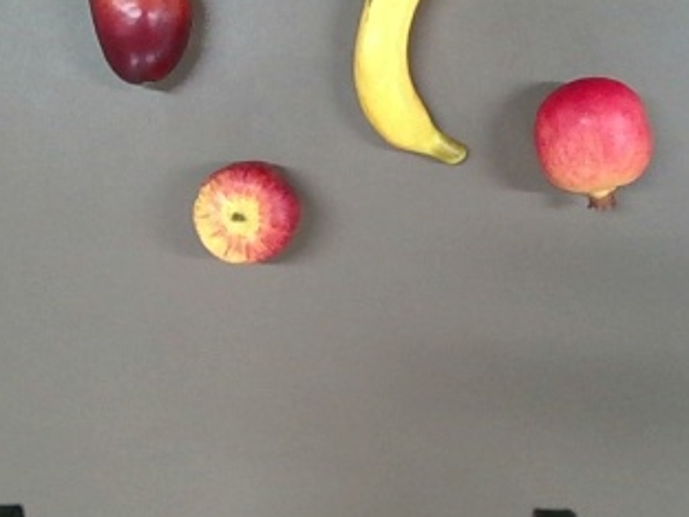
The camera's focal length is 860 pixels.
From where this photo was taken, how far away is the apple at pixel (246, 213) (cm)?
~56.7 centimeters
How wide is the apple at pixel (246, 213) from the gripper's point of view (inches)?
~2.8 inches
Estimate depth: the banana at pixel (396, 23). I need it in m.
~0.571 meters
